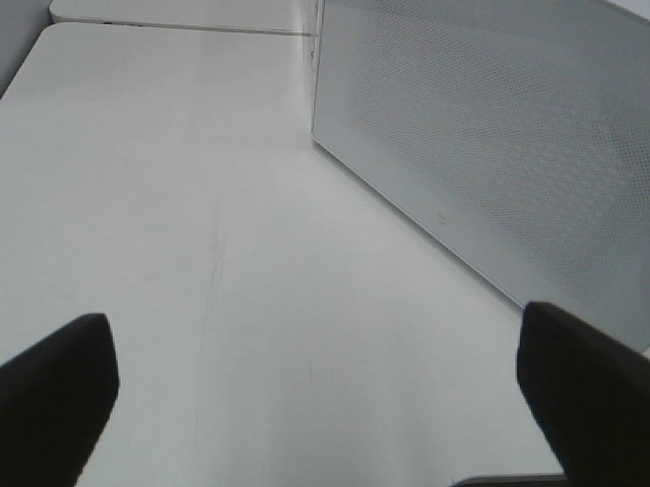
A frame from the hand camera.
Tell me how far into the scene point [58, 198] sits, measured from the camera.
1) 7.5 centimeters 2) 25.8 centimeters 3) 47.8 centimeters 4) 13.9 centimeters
3) 47.8 centimeters

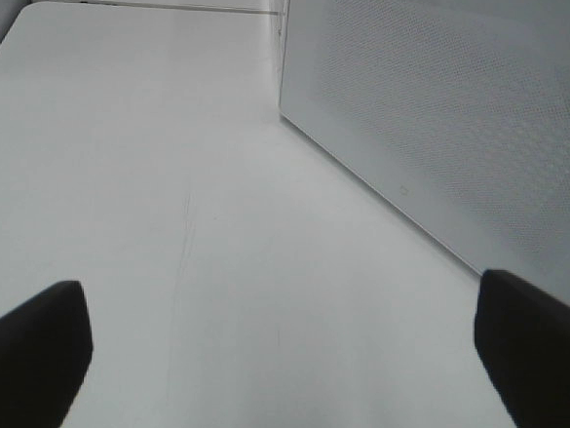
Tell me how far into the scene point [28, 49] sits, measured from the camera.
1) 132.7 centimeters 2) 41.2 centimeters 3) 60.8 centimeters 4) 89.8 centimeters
3) 60.8 centimeters

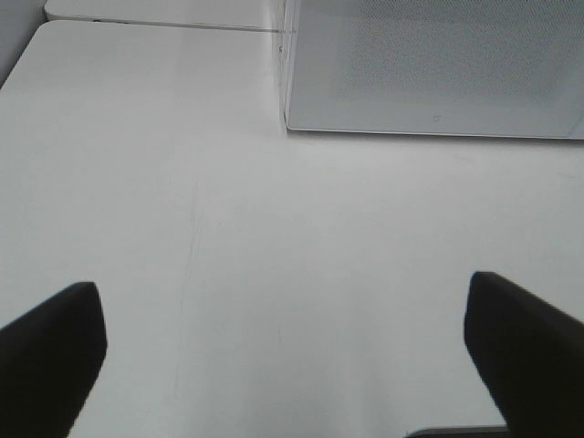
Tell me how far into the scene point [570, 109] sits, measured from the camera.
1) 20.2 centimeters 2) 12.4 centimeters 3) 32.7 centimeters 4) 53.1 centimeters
4) 53.1 centimeters

